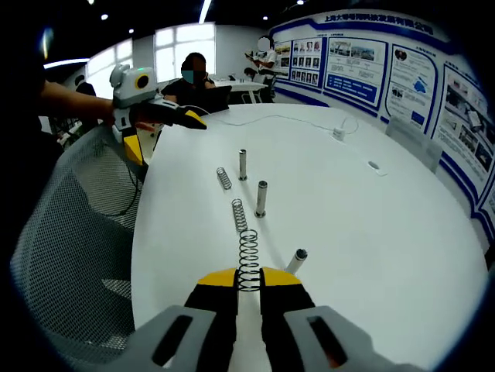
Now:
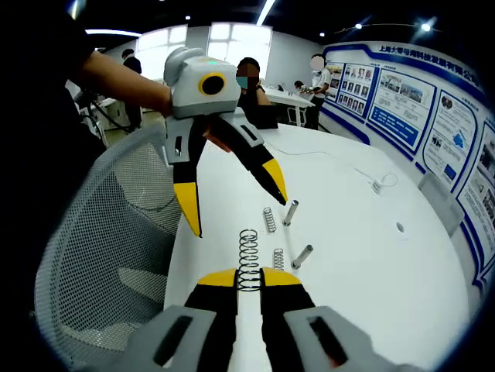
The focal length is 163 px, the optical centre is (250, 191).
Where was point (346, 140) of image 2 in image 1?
[299, 105]
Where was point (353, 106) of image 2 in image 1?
[307, 79]
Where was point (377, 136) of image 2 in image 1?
[337, 101]
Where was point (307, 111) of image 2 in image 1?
[261, 93]
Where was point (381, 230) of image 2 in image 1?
[352, 169]
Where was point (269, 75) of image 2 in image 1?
[219, 68]
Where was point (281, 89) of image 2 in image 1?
[232, 79]
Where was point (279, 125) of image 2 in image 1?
[230, 106]
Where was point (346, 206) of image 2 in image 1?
[306, 154]
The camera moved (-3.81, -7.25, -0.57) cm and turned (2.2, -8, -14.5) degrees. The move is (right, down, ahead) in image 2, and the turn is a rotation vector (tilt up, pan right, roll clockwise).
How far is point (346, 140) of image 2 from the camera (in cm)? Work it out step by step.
In image 1: (299, 105)
Lens distortion: too large to triangulate
Estimated depth ≈ 82.5 cm
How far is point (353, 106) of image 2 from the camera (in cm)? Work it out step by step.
In image 1: (307, 79)
Lens distortion: too large to triangulate
Estimated depth ≈ 241.1 cm
